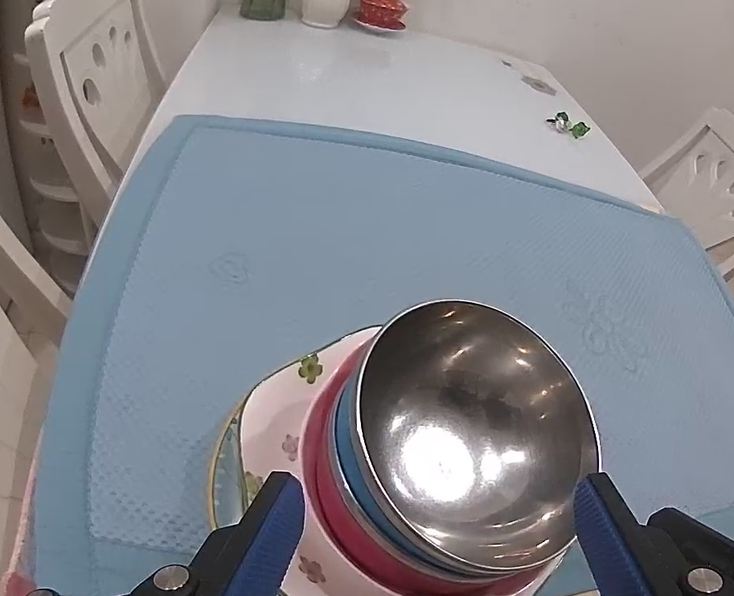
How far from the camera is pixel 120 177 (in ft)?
1.808

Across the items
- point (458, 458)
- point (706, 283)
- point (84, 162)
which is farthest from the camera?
point (706, 283)

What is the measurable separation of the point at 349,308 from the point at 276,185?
15.6 centimetres

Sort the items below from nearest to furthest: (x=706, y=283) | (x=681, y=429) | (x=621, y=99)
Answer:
(x=681, y=429) → (x=706, y=283) → (x=621, y=99)

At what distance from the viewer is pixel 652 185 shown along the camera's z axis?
0.980 metres

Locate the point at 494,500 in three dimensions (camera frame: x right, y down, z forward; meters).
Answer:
(0.051, 0.083, 0.185)

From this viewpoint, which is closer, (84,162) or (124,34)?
(84,162)

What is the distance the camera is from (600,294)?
0.461 m

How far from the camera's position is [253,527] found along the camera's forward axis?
0.090m

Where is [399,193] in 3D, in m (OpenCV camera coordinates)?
(0.030, -0.105, 0.485)

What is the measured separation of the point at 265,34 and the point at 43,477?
783 mm

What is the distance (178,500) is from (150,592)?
20.0 centimetres

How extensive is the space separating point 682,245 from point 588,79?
0.677 metres

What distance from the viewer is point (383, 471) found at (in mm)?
164

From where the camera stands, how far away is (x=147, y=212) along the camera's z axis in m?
0.389

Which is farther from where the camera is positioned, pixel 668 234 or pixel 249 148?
pixel 668 234

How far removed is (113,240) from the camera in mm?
361

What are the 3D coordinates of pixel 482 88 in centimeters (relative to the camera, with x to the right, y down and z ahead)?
(19.4, -37.8, 80.9)

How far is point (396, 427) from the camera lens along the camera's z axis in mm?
187

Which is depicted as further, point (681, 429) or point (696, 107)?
point (696, 107)

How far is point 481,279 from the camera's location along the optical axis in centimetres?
42.7

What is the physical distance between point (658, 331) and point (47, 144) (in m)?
1.185

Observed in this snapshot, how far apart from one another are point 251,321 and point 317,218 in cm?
13.0
